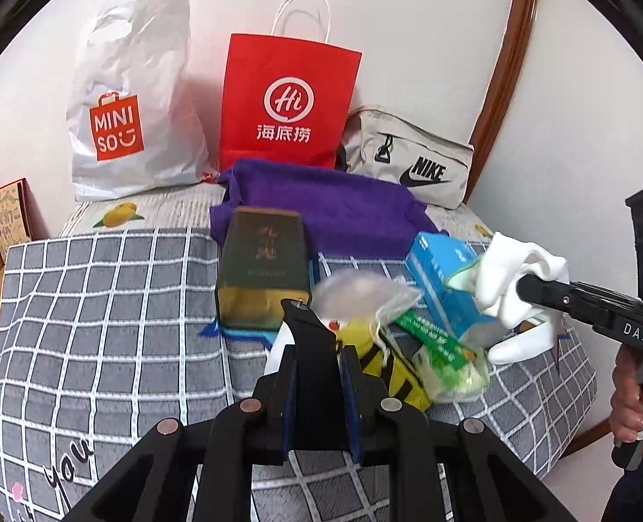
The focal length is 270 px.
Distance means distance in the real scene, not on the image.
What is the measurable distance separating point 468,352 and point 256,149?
18.17 inches

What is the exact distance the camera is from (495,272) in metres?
0.154

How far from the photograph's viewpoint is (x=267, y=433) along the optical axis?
6.5 centimetres

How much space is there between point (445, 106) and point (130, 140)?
75.4 centimetres

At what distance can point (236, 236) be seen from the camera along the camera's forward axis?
24.8 centimetres

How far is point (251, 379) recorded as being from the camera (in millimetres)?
207

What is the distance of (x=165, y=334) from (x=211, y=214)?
5.61 inches

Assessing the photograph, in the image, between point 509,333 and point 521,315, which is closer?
point 521,315

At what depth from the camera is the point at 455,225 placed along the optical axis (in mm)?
544

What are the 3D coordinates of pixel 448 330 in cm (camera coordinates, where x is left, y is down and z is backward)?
(-14.5, 7.7, -27.8)

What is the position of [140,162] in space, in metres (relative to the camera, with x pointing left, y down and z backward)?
(0.270, -0.155, -0.324)

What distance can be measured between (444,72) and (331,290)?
0.686 metres

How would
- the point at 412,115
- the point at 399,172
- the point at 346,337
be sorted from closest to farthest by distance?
1. the point at 346,337
2. the point at 399,172
3. the point at 412,115

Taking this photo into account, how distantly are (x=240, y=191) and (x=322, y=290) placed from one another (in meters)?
0.228

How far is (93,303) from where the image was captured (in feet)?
0.695

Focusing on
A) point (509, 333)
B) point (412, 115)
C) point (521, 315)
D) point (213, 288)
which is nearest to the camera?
point (521, 315)

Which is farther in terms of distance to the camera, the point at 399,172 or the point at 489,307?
the point at 399,172

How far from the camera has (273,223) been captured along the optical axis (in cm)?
27.7

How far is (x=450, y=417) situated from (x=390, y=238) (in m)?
0.237

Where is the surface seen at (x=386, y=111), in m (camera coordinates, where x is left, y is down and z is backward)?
(-0.135, -0.316, -0.495)

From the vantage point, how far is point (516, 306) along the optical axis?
147 millimetres

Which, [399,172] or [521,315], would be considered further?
[399,172]

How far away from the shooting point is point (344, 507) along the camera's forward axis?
13.7 centimetres
